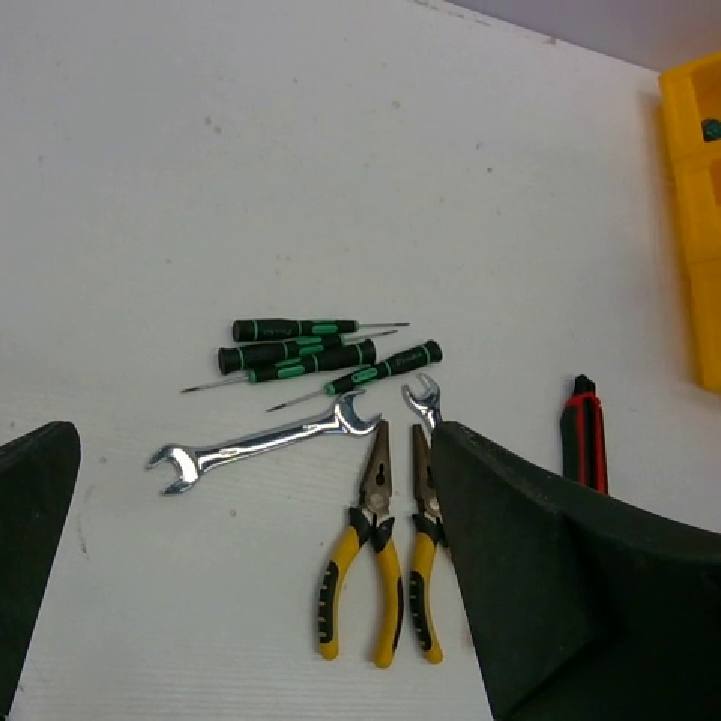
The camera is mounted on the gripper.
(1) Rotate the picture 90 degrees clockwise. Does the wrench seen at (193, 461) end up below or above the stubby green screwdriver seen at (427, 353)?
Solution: above
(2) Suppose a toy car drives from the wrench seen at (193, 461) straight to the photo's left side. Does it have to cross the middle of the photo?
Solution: no
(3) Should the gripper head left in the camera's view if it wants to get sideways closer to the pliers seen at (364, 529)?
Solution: no
